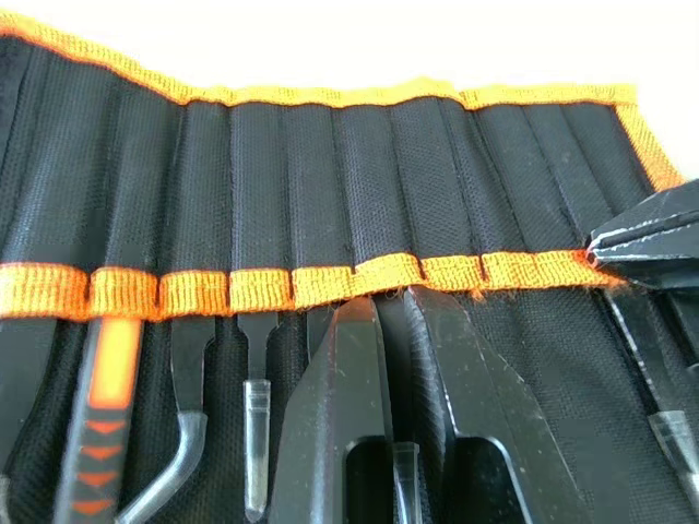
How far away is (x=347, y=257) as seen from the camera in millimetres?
106

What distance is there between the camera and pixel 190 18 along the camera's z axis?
13.2 cm

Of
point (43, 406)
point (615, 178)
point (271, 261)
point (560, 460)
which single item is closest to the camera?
point (560, 460)

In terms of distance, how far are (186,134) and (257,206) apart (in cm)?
3.2

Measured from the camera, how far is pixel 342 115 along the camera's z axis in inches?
5.20

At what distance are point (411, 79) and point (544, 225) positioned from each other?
0.068 meters

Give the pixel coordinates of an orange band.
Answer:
[284, 286]

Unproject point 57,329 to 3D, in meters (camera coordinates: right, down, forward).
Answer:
(-0.057, 0.013, 0.084)

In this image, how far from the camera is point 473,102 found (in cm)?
14.2

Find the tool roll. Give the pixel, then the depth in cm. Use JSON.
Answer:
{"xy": [327, 164], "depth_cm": 12.1}

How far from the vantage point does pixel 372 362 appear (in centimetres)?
6.9

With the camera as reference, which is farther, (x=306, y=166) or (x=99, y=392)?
(x=306, y=166)

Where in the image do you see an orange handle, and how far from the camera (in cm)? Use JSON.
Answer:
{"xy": [110, 382], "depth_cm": 8.2}

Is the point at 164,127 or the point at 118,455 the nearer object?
the point at 118,455

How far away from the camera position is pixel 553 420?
9.5cm

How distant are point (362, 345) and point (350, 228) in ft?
0.145

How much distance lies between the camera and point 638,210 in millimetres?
108

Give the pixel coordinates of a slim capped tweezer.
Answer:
(405, 480)

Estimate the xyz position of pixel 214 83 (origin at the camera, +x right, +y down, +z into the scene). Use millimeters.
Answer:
(-42, -56, 134)

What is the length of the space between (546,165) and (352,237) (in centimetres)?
6.8

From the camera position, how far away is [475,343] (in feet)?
0.233
